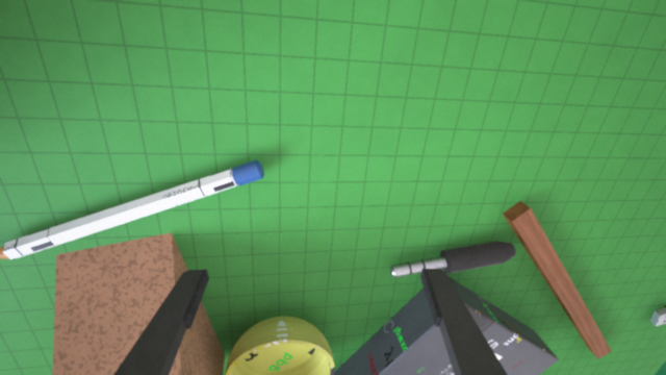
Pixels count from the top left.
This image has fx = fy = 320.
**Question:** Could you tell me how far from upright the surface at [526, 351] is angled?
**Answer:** about 90°

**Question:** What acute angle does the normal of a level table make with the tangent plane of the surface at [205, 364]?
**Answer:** about 0°

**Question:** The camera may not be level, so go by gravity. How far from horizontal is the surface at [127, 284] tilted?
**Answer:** about 44°

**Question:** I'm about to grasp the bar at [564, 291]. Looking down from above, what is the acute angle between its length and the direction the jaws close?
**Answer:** about 50°

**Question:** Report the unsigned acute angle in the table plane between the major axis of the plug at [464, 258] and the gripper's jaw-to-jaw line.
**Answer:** about 5°

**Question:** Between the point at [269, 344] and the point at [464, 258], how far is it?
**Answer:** about 10.6 centimeters

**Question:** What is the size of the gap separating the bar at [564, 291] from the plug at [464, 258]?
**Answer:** about 0.6 centimeters

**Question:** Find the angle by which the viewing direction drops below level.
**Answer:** about 61°

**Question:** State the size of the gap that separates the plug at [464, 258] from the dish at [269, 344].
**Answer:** about 4.8 centimeters

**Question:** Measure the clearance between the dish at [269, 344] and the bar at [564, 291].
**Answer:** about 11.4 centimeters

